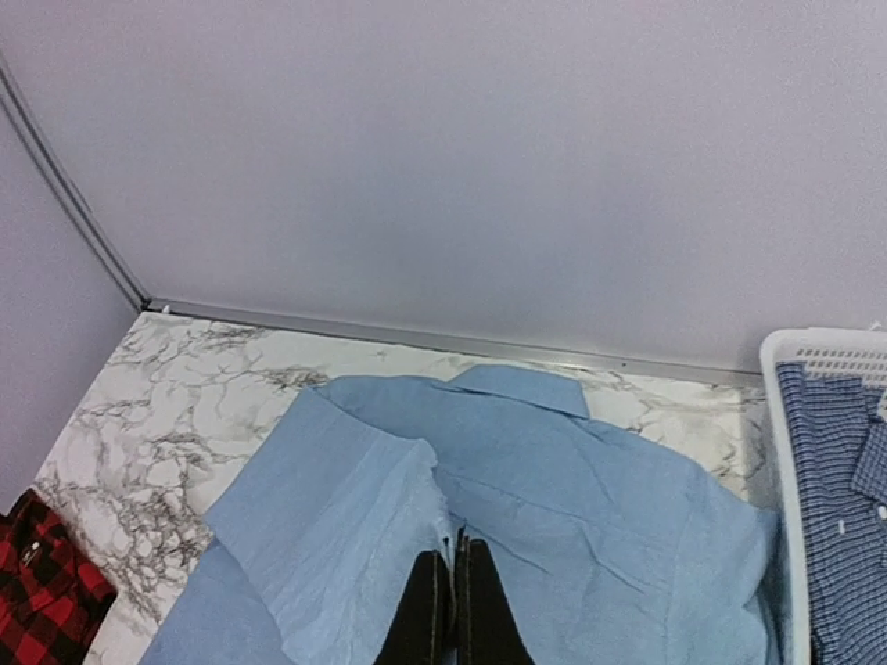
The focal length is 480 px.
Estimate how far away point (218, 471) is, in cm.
49.9
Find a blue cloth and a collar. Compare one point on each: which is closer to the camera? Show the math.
Blue cloth: at (836, 428), depth ~ 33.3 cm
Collar: at (549, 391), depth ~ 47.1 cm
Depths: 33.3 < 47.1
Closer to the camera: blue cloth
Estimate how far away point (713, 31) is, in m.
0.24
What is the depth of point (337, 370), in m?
0.57
